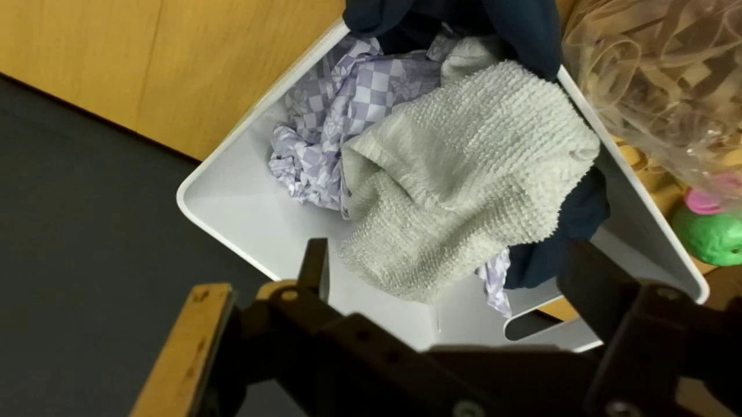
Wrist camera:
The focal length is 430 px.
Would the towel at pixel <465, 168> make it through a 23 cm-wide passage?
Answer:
Yes
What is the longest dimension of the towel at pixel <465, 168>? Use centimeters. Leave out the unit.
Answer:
20.3
